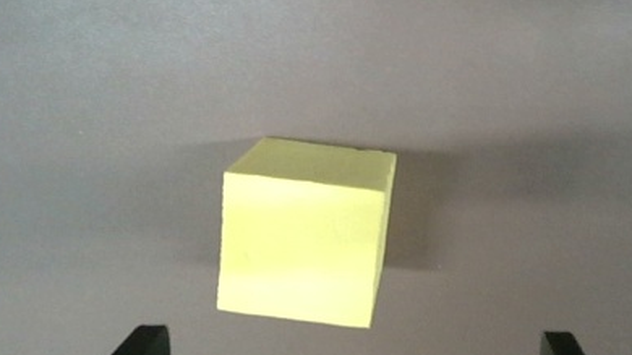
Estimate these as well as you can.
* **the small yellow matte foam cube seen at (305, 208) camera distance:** 25cm.
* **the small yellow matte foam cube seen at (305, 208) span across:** 7cm.
